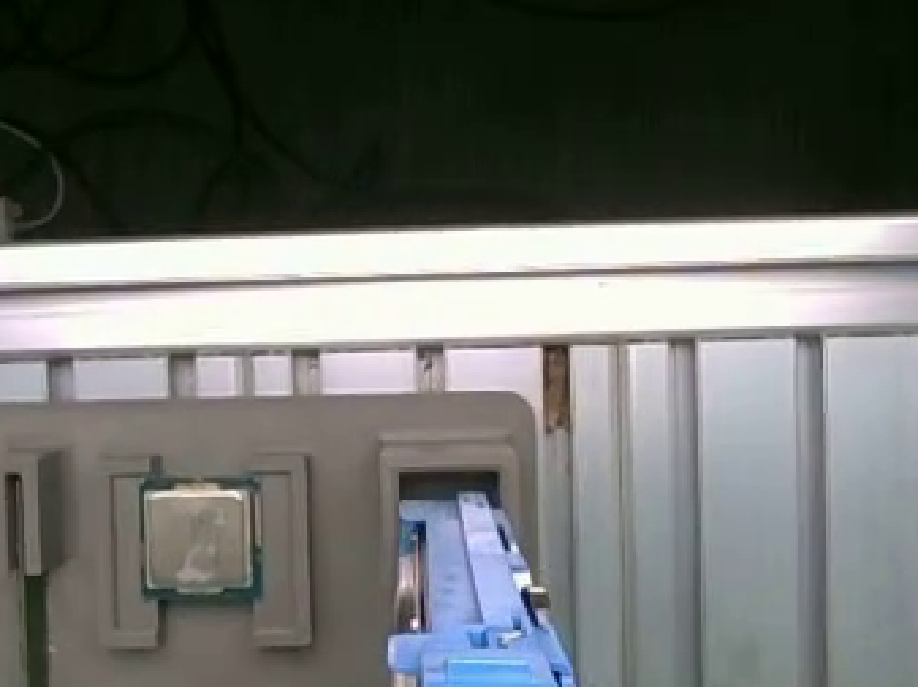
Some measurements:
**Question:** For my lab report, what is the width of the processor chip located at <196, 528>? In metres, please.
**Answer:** 0.033

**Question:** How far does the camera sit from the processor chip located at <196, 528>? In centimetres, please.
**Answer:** 32.5

